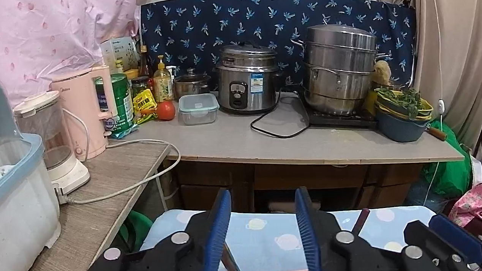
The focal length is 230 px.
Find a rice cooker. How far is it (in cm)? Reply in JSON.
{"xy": [247, 83], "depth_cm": 85.3}
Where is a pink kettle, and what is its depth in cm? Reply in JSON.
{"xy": [87, 110], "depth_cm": 50.3}
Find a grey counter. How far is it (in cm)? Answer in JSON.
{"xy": [299, 144], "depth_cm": 71.6}
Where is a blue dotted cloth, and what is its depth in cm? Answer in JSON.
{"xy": [269, 242], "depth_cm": 41.6}
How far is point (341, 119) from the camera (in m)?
0.822
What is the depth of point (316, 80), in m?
0.808
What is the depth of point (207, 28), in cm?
103.7
